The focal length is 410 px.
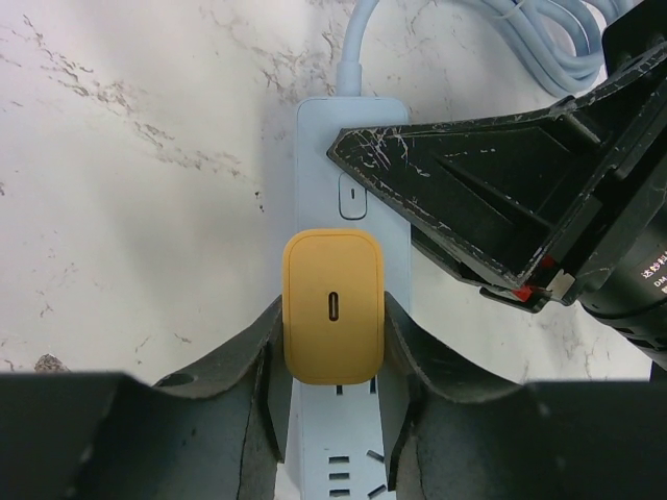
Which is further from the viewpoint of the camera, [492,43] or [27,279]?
[492,43]

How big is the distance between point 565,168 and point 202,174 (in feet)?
0.448

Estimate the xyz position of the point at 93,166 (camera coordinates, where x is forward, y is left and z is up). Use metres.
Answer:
(0.141, 0.086, 0.030)

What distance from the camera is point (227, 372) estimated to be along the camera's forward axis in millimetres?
79

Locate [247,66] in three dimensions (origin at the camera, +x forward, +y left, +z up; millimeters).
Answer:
(168, 38, 76)

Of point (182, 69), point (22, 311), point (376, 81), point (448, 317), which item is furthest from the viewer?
point (448, 317)

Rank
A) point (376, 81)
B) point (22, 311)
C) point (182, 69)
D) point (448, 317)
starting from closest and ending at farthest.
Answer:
point (22, 311) → point (182, 69) → point (376, 81) → point (448, 317)

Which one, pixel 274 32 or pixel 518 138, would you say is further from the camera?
pixel 274 32

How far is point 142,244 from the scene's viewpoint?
0.487ft

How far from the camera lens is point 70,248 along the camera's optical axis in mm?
138

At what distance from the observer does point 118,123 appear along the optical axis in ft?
0.475

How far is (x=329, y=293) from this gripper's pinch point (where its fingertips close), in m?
0.033

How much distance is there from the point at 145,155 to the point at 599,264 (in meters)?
0.164

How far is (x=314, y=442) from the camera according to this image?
156 millimetres

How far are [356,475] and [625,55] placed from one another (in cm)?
22.5

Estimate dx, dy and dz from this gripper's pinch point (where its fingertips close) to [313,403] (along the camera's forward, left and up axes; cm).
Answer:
(0.6, 0.8, -4.0)

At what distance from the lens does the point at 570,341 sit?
0.272 metres

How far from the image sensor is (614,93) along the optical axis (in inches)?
5.57

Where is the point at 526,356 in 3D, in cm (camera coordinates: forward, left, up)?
(25.0, -11.5, -6.5)

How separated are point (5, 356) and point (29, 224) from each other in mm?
43

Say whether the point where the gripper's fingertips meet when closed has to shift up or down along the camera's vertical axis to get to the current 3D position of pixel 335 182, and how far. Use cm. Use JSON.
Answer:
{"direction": "up", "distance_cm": 4.5}

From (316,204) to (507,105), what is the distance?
0.516 feet

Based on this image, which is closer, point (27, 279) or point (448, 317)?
point (27, 279)

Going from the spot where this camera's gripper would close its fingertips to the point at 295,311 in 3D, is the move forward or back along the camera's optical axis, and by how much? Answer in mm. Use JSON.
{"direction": "back", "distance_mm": 33}

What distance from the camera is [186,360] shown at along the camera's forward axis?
15.5cm

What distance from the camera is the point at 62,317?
0.136m

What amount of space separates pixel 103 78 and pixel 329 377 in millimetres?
129
